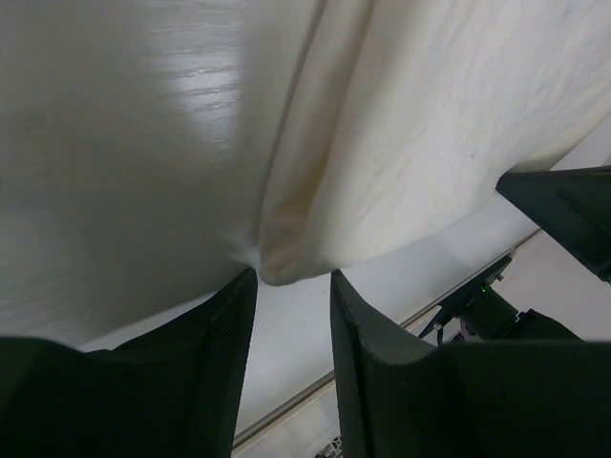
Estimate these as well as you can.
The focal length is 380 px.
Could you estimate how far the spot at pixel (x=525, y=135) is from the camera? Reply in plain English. The spot at pixel (x=525, y=135) sits about 21.4 cm away.
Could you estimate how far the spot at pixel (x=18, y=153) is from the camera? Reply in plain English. The spot at pixel (x=18, y=153) sits about 6.7 cm away.
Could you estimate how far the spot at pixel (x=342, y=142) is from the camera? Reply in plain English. The spot at pixel (x=342, y=142) sits about 11.4 cm away.
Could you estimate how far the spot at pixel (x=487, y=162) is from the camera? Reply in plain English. The spot at pixel (x=487, y=162) sits about 19.8 cm away.
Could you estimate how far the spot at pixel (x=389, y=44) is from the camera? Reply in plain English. The spot at pixel (x=389, y=44) sits about 9.8 cm away.
